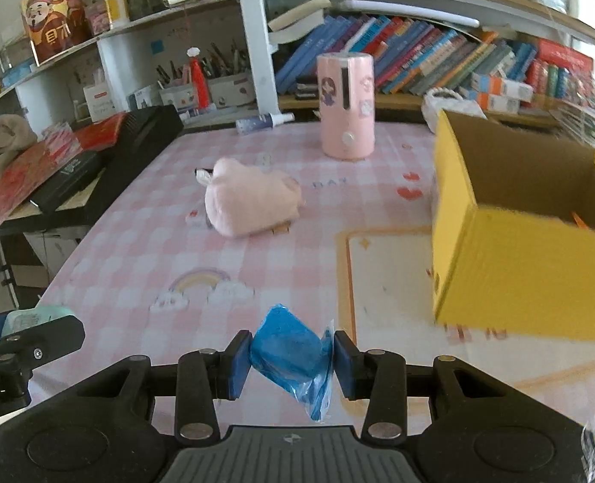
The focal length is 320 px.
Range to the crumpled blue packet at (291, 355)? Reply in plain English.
The camera's distance to the crumpled blue packet at (291, 355) comes out to 4.8 inches.
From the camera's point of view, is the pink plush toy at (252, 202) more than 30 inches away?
No
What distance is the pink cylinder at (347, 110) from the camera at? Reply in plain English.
The camera sees the pink cylinder at (347, 110) at a depth of 16.9 inches.
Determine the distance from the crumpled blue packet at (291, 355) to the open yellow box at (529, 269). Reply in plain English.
The open yellow box at (529, 269) lies at a distance from the crumpled blue packet at (291, 355) of about 6.7 inches.
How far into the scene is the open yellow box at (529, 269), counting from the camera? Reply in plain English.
From where the picture was taken, the open yellow box at (529, 269) is about 6.8 inches away.
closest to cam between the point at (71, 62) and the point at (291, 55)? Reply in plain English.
In this photo, of the point at (71, 62) and the point at (291, 55), the one closer to the camera is the point at (291, 55).
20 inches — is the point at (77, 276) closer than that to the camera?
Yes
